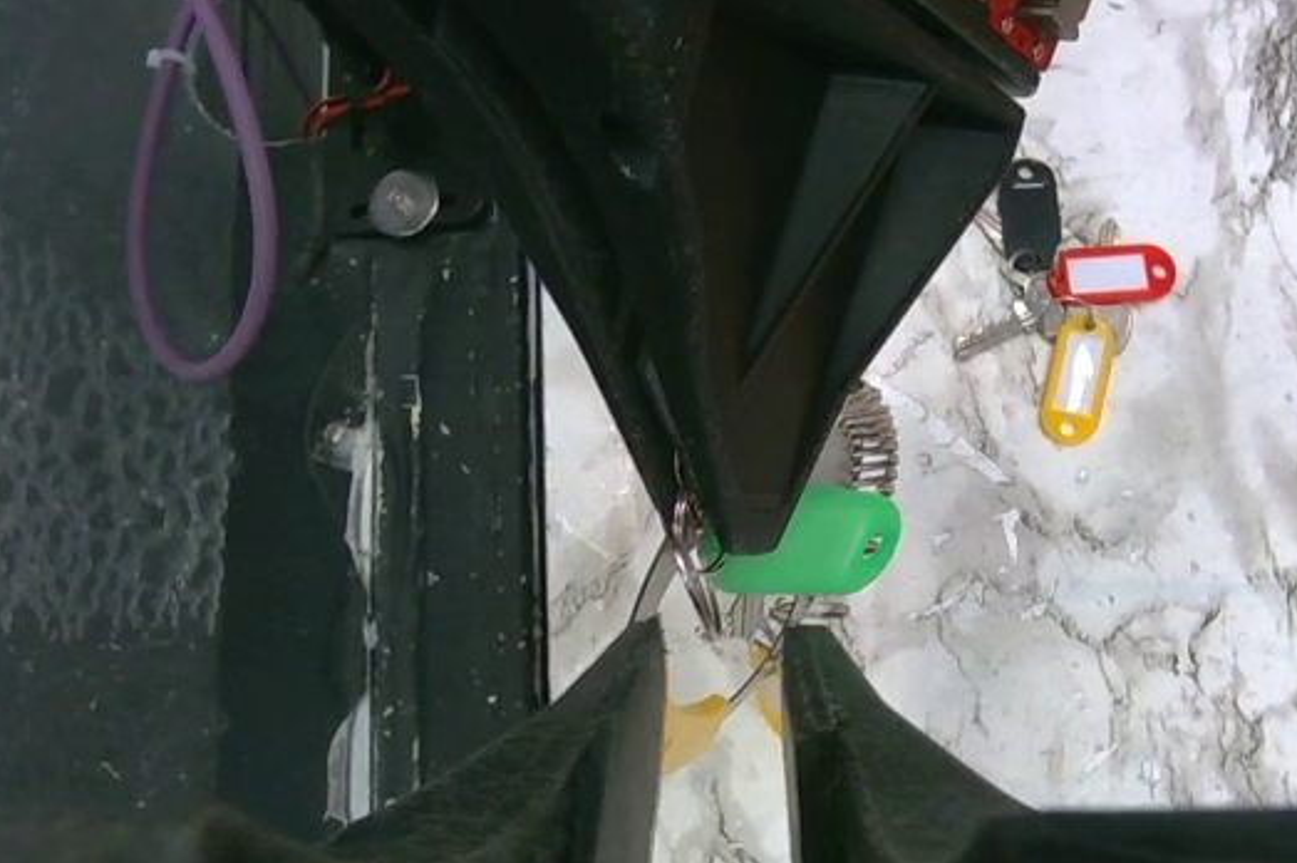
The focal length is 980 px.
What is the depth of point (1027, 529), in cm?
35.9
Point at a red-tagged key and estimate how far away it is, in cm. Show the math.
Position in the image: (1102, 276)
Edge pixels: (1047, 275), (1176, 275)
Size in the image = 1176 - 1047 = 129 px
Real size ≈ 5.0 cm
Distance = focal length * real size / size in the image = 980 * 5.0 / 129 = 38.0 cm
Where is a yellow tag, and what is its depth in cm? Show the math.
Position in the image: (1087, 345)
Edge pixels: (1064, 445), (1091, 314)
Size in the image = sqrt((1091 - 1064)^2 + (445 - 314)^2) = 134 px
Real size ≈ 5.0 cm
Distance = focal length * real size / size in the image = 980 * 5.0 / 134 = 36.6 cm
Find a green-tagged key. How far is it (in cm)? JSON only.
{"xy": [844, 531], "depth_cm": 18.2}
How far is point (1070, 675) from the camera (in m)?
0.348
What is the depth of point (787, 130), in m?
0.128
